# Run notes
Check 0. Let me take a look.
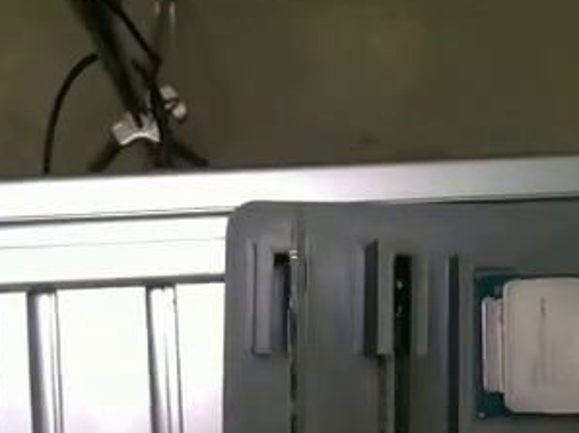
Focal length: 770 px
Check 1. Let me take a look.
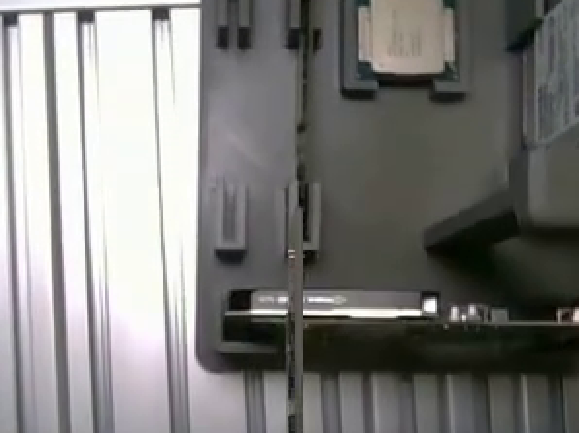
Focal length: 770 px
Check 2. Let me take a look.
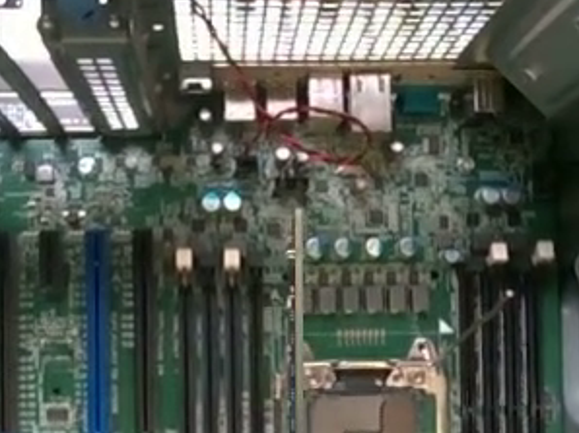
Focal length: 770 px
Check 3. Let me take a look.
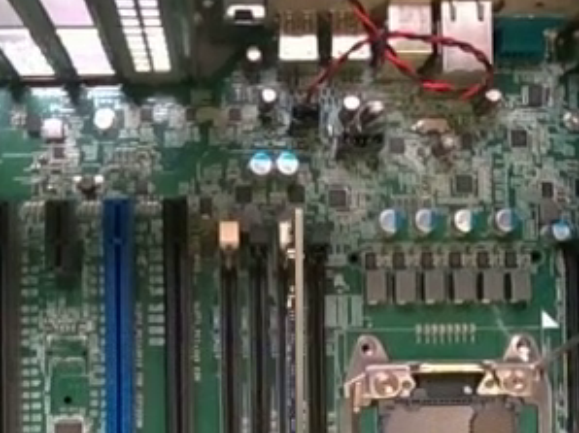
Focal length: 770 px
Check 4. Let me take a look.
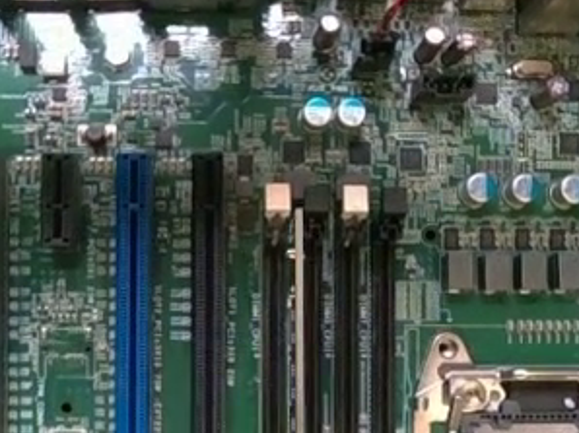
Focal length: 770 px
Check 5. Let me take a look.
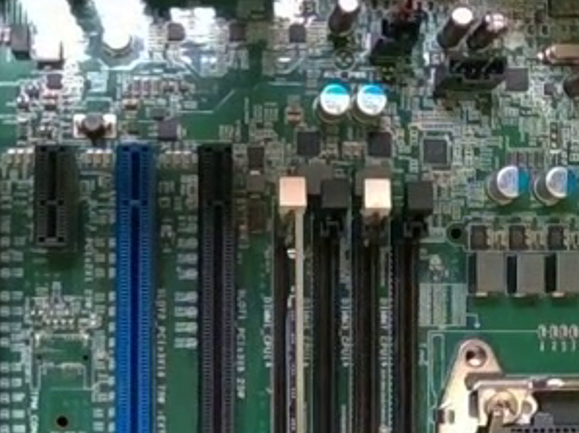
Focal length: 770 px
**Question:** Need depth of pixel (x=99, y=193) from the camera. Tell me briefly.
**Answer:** Somewhere near 19.9 cm.

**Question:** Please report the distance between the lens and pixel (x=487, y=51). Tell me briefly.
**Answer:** Pixel (x=487, y=51) sits about 21.3 cm away.

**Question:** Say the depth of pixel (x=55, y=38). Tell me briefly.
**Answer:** The camera is 20.3 cm from pixel (x=55, y=38).

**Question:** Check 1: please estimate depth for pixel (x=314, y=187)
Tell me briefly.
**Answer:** About 38.3 cm from the camera.

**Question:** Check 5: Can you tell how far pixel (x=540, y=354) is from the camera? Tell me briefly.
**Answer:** The depth is 20.3 cm.

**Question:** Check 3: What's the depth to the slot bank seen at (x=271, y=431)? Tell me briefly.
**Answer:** It's 26.4 cm away.

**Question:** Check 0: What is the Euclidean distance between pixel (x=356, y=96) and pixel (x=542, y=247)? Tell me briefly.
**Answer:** I get 92.6 cm.

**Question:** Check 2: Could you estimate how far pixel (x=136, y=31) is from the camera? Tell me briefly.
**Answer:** Maybe 25.8 cm.

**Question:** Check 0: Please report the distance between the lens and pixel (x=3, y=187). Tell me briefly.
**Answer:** It's 25.3 cm away.

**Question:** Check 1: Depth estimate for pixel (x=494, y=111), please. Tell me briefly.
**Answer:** It's roughly 41.7 cm from the lens.

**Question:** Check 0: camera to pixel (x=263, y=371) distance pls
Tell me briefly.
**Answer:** 24.0 cm.

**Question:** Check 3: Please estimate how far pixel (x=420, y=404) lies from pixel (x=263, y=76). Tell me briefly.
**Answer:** 13.1 cm or so.

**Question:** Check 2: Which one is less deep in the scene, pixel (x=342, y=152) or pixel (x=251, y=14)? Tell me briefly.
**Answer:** Pixel (x=251, y=14) is closer to the camera.

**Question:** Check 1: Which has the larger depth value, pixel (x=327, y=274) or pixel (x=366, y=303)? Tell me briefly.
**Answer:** Probably pixel (x=327, y=274).

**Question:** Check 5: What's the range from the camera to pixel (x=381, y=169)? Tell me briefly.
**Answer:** That's 20.4 cm.

